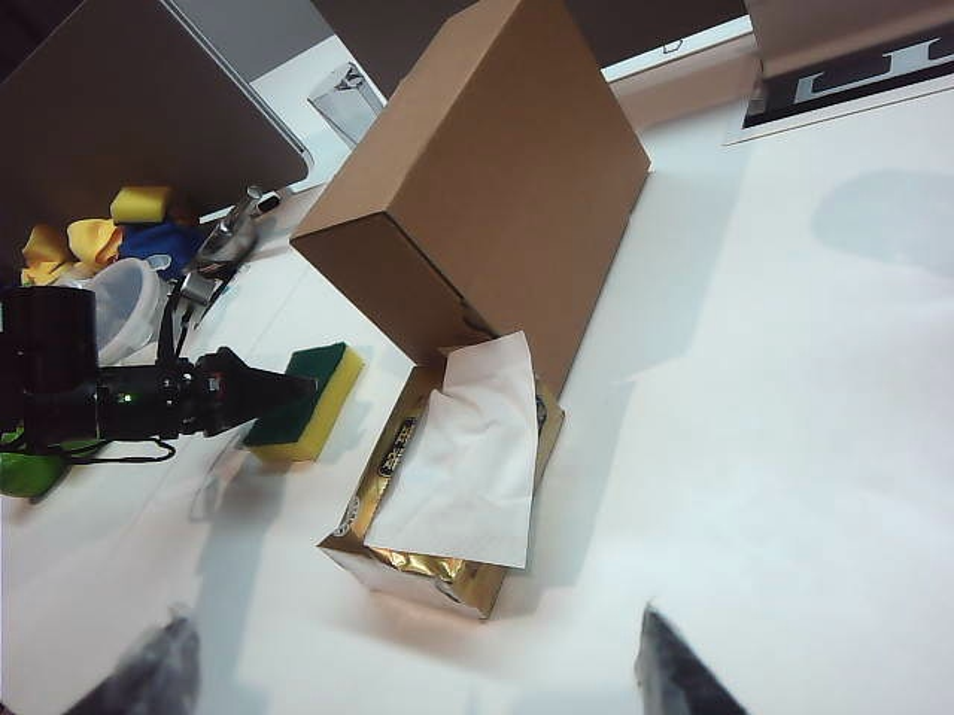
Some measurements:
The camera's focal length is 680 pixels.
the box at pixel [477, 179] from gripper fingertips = 321 millimetres.
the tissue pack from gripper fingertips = 265 millimetres.
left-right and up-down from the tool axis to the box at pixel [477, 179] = 2 millimetres left, 34 millimetres down.
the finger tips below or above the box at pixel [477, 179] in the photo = Below.
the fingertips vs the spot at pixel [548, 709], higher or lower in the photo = Higher.
